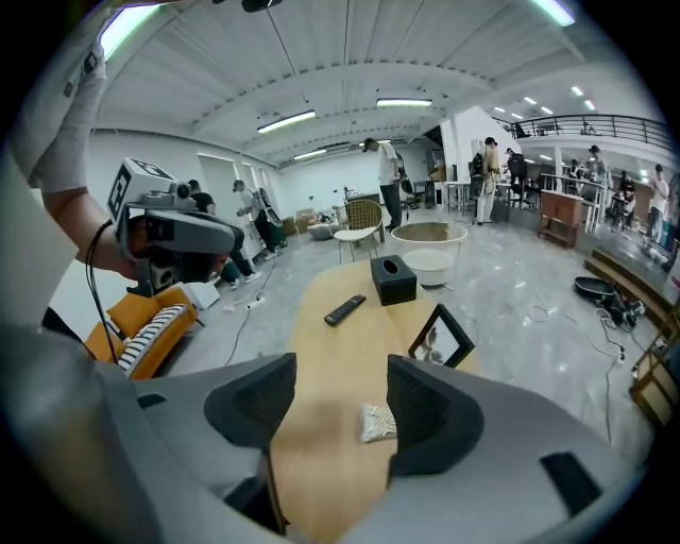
**What's the distance from my viewpoint to the black tissue box? No need to be exact.**
0.5 metres

**So how far away from us is the surface at column 445, row 303 in this picture? No need to be exact.**
1.1 metres

